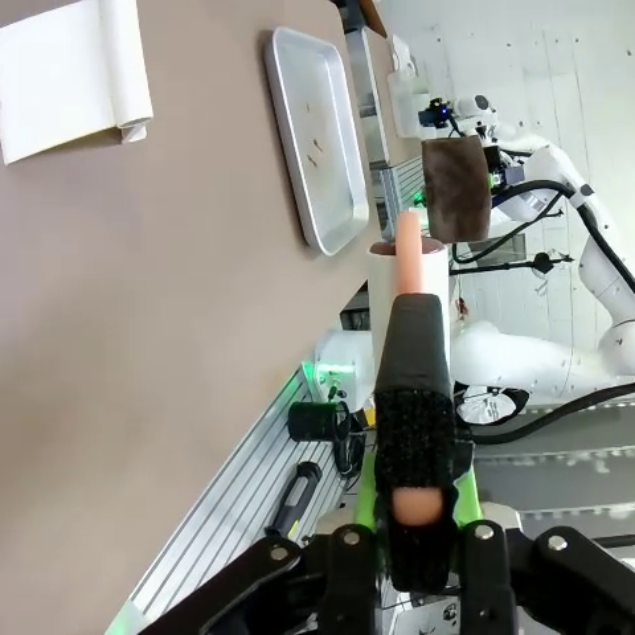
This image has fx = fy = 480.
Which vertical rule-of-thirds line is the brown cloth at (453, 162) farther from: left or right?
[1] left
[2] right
1
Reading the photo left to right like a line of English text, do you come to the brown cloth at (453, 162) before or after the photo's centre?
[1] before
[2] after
2
